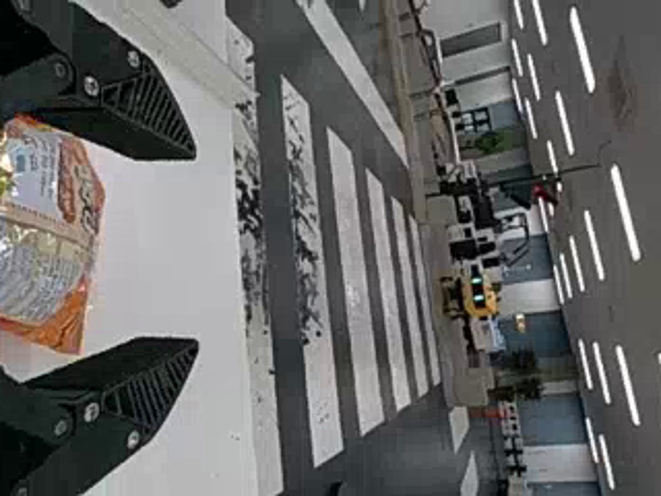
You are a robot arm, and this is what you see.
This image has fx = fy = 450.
Given pixel (341, 263) and pixel (248, 269), return the one farther from the camera. Reply in plain English.
Pixel (341, 263) is farther.
In the actual world, pixel (294, 327) is how far from pixel (546, 50)? Answer in m. Reply in plain English.
I get 8.55 m.
Need depth of pixel (306, 364) from the camera. Answer in m. Reply in plain English.
It's 2.40 m away.
Please verify whether the lens is less than 20 m from pixel (540, 145). Reply YES or NO.
YES
Say the depth of pixel (546, 50). Answer in m. Reply in plain English.
Estimated at 8.39 m.
For my depth test, please say which of pixel (294, 327) and pixel (339, 168) is the farther object. Reply in plain English.
pixel (339, 168)
Checking: how far is pixel (341, 263) from pixel (248, 269)? Answer in m. Reply in plain English.
Roughly 1.24 m in a straight line.
Length of the straight line joining pixel (540, 145) and pixel (339, 168)? Answer in m. Reply in plain English.
Close to 9.53 m.
